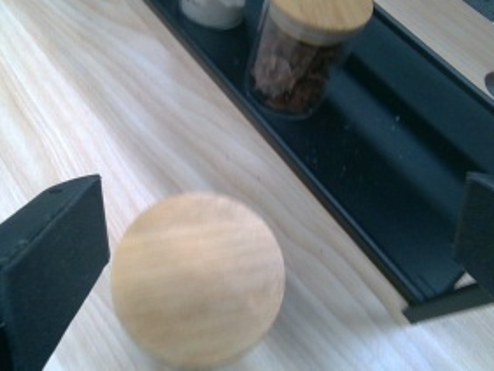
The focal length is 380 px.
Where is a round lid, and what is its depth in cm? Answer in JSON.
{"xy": [197, 277], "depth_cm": 14.6}
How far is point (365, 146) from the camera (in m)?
0.286
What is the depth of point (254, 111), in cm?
27.8
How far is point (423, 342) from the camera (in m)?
0.233
